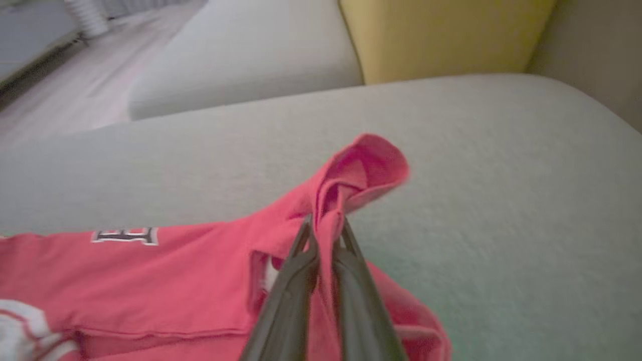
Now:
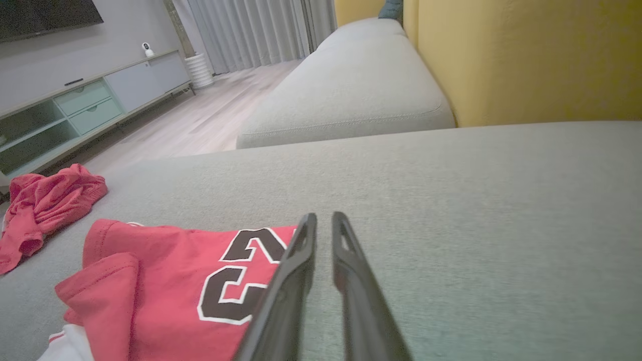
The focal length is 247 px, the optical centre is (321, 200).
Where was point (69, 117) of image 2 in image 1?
out of view
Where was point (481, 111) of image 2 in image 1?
[378, 66]
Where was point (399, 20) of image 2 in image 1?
out of view
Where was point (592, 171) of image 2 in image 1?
[450, 131]
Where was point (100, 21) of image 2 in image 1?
out of view
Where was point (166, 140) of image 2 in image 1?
[58, 108]
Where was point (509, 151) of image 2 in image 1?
[385, 115]
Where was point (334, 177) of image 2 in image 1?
[215, 155]
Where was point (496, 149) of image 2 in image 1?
[374, 113]
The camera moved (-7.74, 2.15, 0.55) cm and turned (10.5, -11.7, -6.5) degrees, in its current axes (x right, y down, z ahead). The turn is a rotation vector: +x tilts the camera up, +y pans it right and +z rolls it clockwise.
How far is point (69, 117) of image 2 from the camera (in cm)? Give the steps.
Match in image 1: out of view, so can't triangulate
Depth by eye ≈ 170.9 cm
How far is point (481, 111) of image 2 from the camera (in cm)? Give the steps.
Match in image 1: (378, 66)
Lens distortion: small
With the camera's turn undone = (378, 66) rotated by (-10.5, 11.7, 6.5) degrees = (440, 122)
Parallax in x = 440 - 481 = -41 px
Pixels from centre = 440 - 321 = 119 px
Depth = (focal length · move right - pixels from centre · move ahead) / parallax = (247 · (-7.74) - 119 · 0.55) / (-41) = (-1911.78 - 65.45) / (-41) = -1977.23 / (-41) = 48.2 cm
